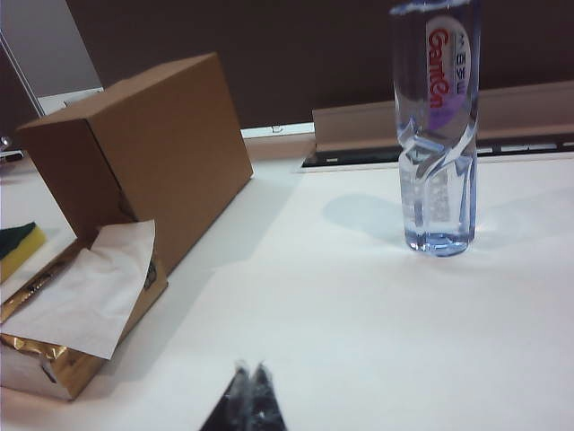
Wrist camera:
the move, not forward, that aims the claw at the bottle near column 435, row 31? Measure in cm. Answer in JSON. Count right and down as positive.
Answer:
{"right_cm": 9.9, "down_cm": -4.3}
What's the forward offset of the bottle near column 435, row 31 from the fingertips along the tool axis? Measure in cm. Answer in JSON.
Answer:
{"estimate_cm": 23.5}
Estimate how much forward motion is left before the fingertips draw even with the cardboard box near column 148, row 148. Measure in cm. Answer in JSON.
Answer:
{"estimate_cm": 30.9}
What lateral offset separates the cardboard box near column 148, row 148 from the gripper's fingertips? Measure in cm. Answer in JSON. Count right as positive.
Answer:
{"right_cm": -13.8}
